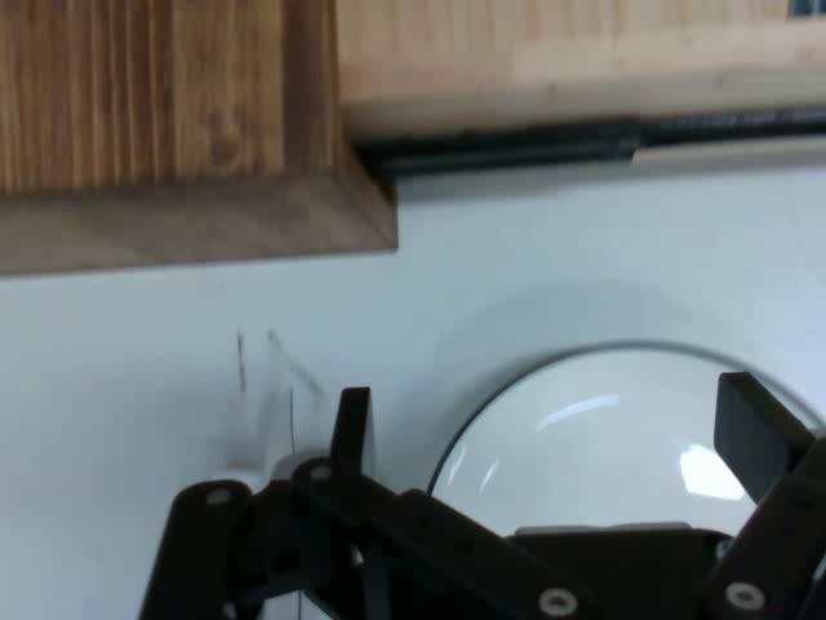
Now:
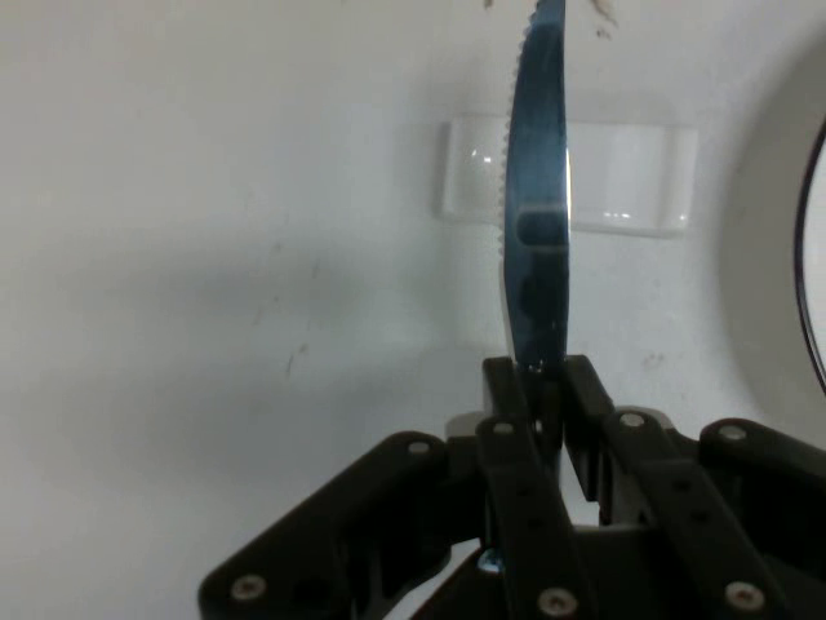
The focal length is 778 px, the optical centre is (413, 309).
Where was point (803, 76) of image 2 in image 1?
[440, 427]
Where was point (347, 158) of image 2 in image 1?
[143, 482]
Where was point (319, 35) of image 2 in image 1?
[124, 396]
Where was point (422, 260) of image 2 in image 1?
hidden
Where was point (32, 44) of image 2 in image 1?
out of view
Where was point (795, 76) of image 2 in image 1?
[435, 427]
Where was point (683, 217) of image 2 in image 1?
hidden
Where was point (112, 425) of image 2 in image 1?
out of view
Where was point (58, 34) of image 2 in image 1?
out of view
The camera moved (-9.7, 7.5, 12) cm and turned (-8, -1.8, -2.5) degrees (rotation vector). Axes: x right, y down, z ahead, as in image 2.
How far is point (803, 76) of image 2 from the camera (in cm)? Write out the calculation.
Match in image 1: (440, 427)
Lens distortion: small
Without the rotation = (440, 427) rotated by (8, 1.8, 2.5) degrees = (461, 319)
Disparity in x = 461 − 803 = -342 px
Pixels from centre = 461 − 413 = 48 px
Depth = (focal length × move right − pixels from centre × move ahead) / disparity = (778 × (-9.7) − 48 × 12) / (-342) = (-7546.6 − 576) / (-342) = -8122.6 / (-342) = 23.8 cm
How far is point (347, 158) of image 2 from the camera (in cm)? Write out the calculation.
Match in image 1: (143, 482)
Lens distortion: small
Without the rotation = (143, 482) rotated by (8, 1.8, 2.5) degrees = (170, 359)
Disparity in y = 359 − 158 = 201 px
Pixels from centre = 359 − 309 = 50 px
Depth = (focal length × move down − pixels from centre × move ahead) / disparity = (778 × 7.5 − 50 × 12) / 201 = (5835 − 600) / 201 = 5235 / 201 = 26.0 cm
